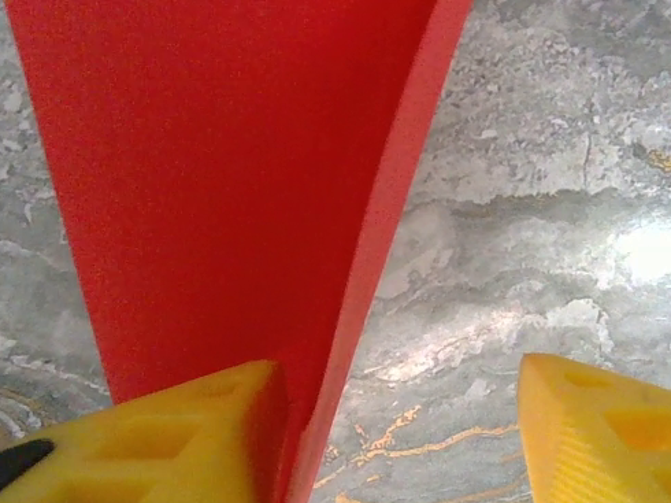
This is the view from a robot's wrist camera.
I need the approach-axis distance from the fingertips to the paper plane seen at column 219, row 99. Reply in plain English.
=> Counting only the direction the gripper points, the paper plane seen at column 219, row 99 is ahead of the jaw tips by 0.028 meters.
For the next grasp on the paper plane seen at column 219, row 99, shift left or shift right? Reply in plain English.
=> From the hand's current position, the paper plane seen at column 219, row 99 is to the left.
which way in the cam pic up or down so the jaws face the paper plane seen at column 219, row 99
Reply in plain English.
=> Going by the hand-eye camera, the hand must shift toward the paper plane seen at column 219, row 99 up.
